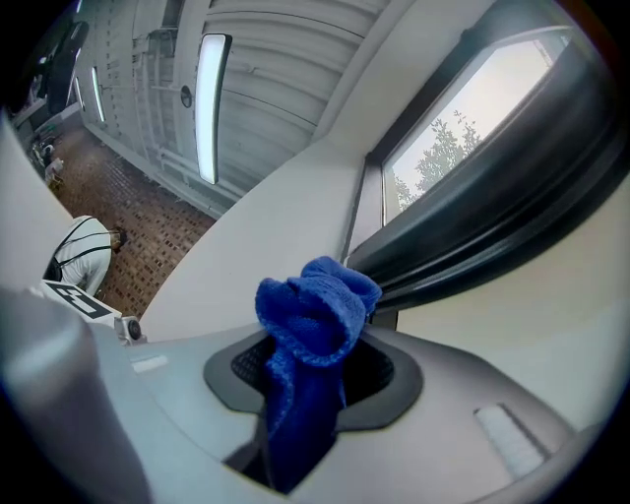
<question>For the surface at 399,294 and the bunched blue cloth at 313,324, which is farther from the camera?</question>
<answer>surface at 399,294</answer>
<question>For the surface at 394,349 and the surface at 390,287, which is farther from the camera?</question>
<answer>surface at 390,287</answer>
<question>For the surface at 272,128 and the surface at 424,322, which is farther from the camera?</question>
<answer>surface at 272,128</answer>
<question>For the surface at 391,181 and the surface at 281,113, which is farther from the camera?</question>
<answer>surface at 281,113</answer>
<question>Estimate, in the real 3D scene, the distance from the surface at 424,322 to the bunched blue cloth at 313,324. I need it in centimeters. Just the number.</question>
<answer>19.1</answer>
